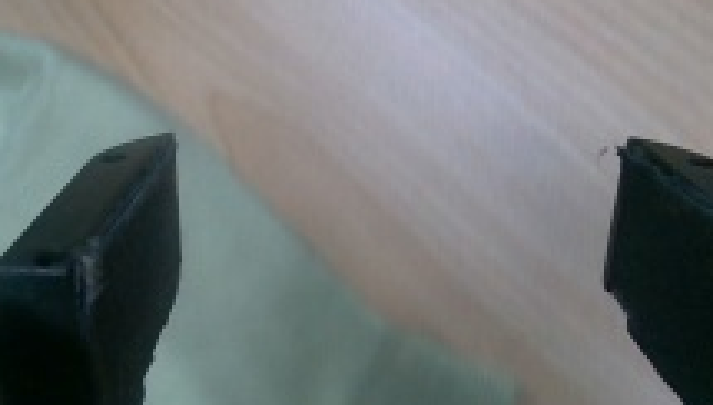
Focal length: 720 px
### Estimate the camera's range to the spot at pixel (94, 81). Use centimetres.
roughly 18.0 centimetres

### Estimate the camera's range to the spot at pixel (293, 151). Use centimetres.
roughly 17.7 centimetres

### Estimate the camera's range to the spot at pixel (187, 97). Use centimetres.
roughly 18.2 centimetres

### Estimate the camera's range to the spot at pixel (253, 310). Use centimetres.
roughly 16.3 centimetres

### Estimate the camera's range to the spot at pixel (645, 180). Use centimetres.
roughly 9.3 centimetres

